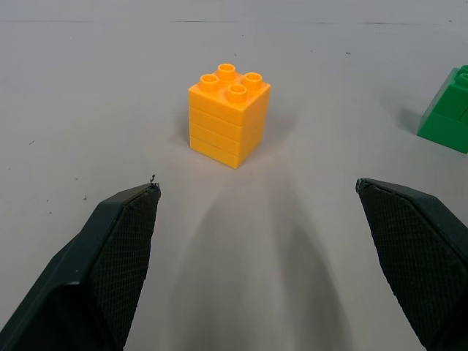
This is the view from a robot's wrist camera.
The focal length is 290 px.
Would you mind estimating how wide the yellow-orange cube at (228, 114) is? -> My estimate is 1.7 inches.
what is distance of the yellow-orange cube at (228, 114) to the camera -> The camera is 5.4 inches from the yellow-orange cube at (228, 114).
